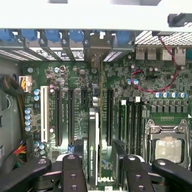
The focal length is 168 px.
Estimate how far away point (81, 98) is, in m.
0.267
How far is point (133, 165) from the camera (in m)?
0.096
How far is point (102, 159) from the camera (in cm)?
27.3
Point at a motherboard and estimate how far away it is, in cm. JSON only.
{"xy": [78, 77], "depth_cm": 26.6}
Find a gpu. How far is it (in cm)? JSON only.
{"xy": [93, 145], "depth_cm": 18.8}
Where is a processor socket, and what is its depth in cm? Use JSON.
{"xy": [167, 147], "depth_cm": 26.9}
